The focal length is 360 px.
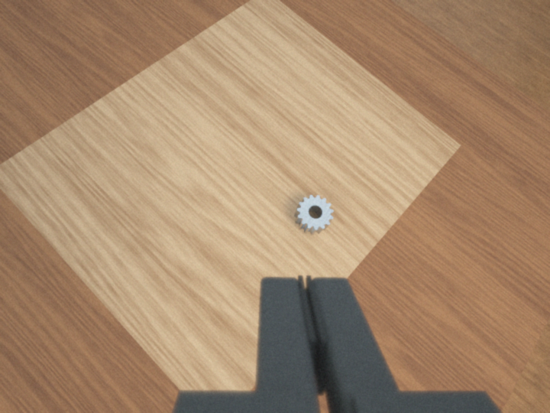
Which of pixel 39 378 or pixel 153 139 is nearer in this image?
pixel 39 378

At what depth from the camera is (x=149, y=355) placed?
0.241 metres

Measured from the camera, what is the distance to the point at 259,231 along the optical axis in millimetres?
280

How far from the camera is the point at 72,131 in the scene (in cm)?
29.2

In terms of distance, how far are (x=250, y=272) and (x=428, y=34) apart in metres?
0.313

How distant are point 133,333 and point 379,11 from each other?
38.6 cm

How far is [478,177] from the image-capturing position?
32.1 cm

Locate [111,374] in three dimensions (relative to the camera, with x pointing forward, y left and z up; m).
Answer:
(0.235, 0.108, -0.110)

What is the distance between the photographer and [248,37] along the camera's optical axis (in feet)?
1.140

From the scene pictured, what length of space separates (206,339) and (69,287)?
0.339ft

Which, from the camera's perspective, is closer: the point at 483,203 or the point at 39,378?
the point at 39,378

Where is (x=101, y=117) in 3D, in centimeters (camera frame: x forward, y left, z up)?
(29.9, 14.6, 7.5)

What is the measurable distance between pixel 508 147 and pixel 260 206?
0.799 ft

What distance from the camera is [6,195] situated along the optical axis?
10.54 inches

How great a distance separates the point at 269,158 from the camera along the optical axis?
30.3cm

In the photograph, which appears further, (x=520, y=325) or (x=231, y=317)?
(x=520, y=325)

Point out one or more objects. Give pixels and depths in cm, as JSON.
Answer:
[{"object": "gear", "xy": [317, 209], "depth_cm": 28.3}]

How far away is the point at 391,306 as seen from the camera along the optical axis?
10.67 inches
